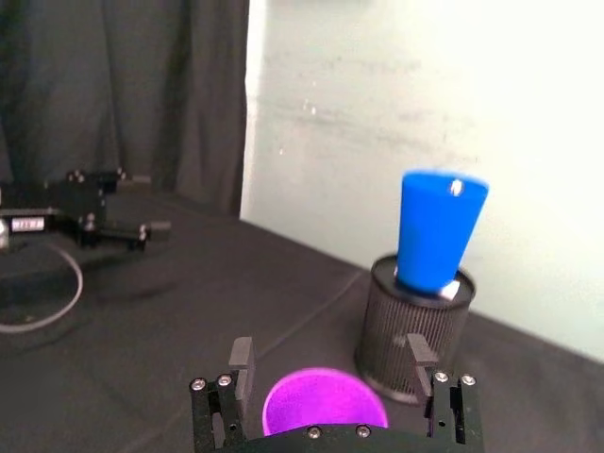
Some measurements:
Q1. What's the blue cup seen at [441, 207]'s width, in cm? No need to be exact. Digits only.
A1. 5

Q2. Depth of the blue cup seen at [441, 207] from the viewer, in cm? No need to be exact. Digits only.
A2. 25

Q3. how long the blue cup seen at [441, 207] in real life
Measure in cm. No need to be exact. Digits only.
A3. 10

